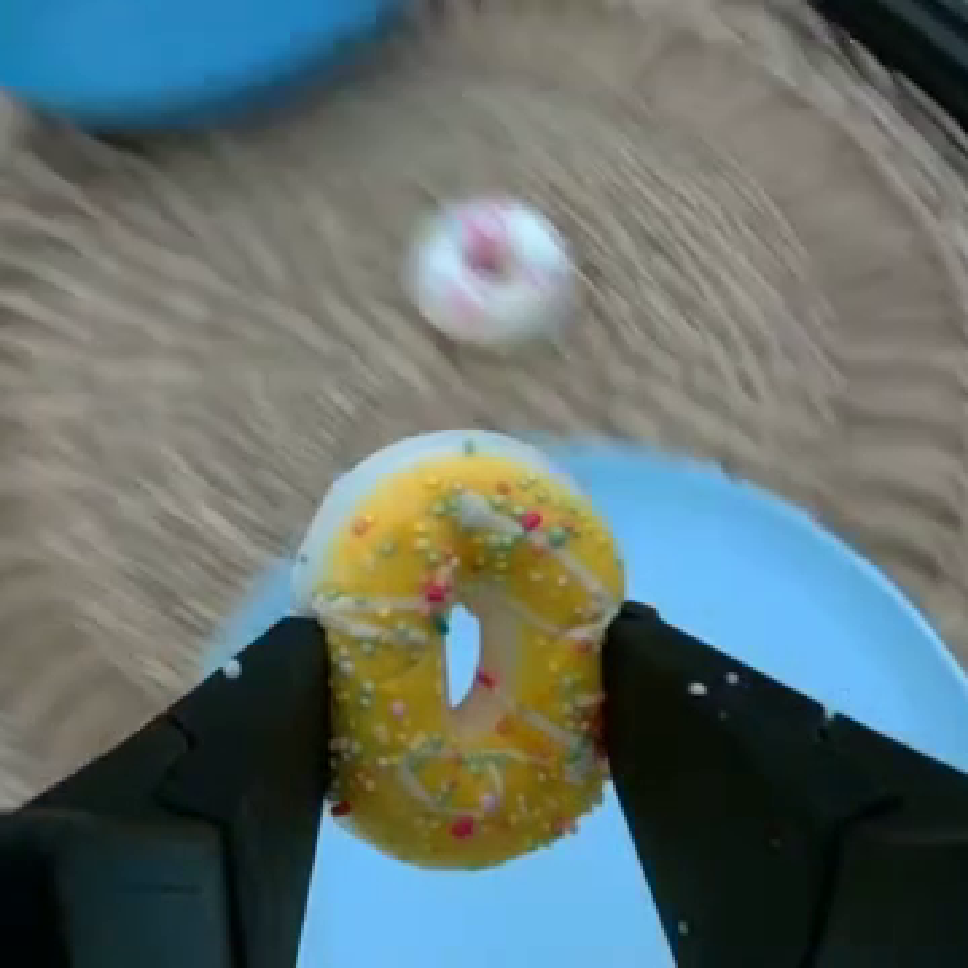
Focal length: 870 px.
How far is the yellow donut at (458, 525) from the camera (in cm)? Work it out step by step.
Real span ≈ 4.8 cm
Edge pixels: (432, 434), (505, 858)
Apparent span = √((505 − 432)² + (858 − 434)²) = 430 px
Depth = focal length × real span / apparent span = 870 × 4.8 / 430 = 9.7 cm
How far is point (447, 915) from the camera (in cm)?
19.8
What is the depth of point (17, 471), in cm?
27.4
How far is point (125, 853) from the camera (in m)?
0.040
